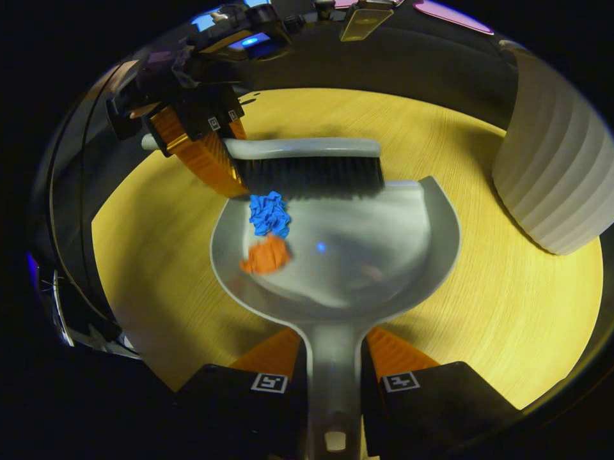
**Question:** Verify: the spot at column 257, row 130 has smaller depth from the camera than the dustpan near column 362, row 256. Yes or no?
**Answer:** No.

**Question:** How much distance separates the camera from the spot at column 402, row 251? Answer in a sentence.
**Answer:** The estimated depth of the spot at column 402, row 251 from the camera is 15.3 centimeters.

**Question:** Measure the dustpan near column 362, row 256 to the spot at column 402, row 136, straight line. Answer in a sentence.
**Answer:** A straight line from the dustpan near column 362, row 256 to the spot at column 402, row 136 would be 22.4 centimeters long.

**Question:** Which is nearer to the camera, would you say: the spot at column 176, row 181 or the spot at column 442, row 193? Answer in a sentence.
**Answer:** Of the spot at column 176, row 181 and the spot at column 442, row 193, the lower depth value goes to the spot at column 442, row 193.

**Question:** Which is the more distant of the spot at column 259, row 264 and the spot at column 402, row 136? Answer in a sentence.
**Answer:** Of the spot at column 259, row 264 and the spot at column 402, row 136, the one sitting further away is the spot at column 402, row 136.

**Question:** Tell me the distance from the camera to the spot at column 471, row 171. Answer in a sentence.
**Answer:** In this image, the depth of the spot at column 471, row 171 is roughly 19.0 centimeters.

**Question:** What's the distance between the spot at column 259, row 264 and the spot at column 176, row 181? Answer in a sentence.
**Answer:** A straight line from the spot at column 259, row 264 to the spot at column 176, row 181 would be 27.0 centimeters long.

